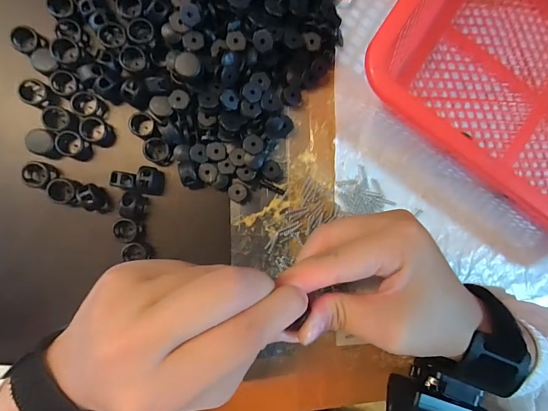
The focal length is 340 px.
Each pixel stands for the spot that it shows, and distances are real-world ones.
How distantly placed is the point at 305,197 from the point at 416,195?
0.300ft

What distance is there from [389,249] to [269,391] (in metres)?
0.16

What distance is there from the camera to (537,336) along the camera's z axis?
0.20 m

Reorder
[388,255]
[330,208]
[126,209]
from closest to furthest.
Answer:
[388,255] < [126,209] < [330,208]

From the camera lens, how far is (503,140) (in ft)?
0.86

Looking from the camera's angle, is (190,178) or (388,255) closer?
(388,255)

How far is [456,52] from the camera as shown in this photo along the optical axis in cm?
26.0

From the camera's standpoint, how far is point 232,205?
25.0 centimetres

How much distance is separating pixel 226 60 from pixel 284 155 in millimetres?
75

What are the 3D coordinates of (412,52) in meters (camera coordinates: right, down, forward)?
(0.110, -0.121, 0.256)

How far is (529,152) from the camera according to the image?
26.3 centimetres

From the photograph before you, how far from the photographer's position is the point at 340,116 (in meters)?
0.25

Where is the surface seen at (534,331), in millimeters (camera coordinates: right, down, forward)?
(172, 83, 206)

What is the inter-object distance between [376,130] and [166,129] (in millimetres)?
154

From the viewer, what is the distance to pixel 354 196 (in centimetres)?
25.4

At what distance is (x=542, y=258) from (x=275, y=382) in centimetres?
24.6

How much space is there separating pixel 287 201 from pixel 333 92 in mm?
90

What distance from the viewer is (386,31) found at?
183mm

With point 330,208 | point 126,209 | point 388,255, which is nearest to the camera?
point 388,255

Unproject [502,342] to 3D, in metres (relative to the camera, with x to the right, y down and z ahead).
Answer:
(0.129, 0.077, 0.177)

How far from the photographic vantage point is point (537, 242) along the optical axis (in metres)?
0.27

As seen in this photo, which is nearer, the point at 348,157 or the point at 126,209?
the point at 126,209
